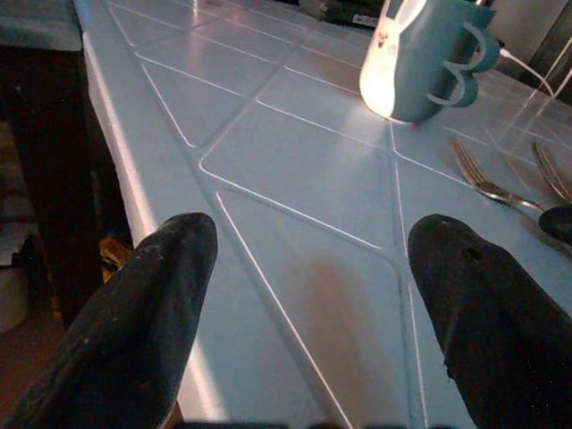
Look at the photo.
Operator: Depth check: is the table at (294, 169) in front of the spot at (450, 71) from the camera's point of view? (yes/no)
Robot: yes
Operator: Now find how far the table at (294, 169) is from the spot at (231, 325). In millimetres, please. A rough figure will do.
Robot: 104 millimeters
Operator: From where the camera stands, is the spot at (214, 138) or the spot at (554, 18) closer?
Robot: the spot at (214, 138)
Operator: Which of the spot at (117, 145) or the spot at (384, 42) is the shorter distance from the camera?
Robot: the spot at (117, 145)
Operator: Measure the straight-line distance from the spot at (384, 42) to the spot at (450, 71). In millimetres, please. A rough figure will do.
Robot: 51 millimeters
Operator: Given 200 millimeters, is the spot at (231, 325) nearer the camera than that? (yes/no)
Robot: yes
